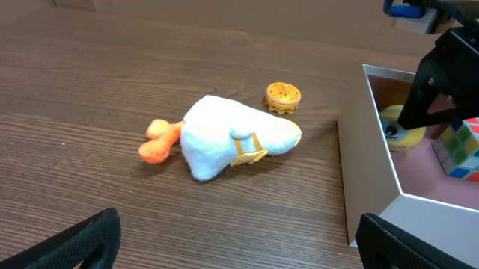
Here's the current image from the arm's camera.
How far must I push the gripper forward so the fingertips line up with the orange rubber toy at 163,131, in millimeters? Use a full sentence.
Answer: In the pointing direction, the distance still to close between the jaws and the orange rubber toy at 163,131 is 159 millimeters.
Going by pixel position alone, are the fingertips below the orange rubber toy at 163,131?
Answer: Yes.
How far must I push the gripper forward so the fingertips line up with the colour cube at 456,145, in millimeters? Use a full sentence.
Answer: In the pointing direction, the distance still to close between the jaws and the colour cube at 456,145 is 186 millimeters.
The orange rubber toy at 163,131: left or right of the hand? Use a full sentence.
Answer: From the hand's current position, the orange rubber toy at 163,131 is to the left.
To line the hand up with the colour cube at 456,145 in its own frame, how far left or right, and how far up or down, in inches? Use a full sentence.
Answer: To line the gripper up with the colour cube at 456,145 in its own frame, it should move 10.3 inches right and 2.6 inches down.
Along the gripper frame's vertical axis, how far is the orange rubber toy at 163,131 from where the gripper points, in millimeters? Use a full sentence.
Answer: The up/down offset of the orange rubber toy at 163,131 from the tool axis, in the gripper frame, is 37 millimeters down.
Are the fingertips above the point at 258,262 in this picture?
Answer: Yes.
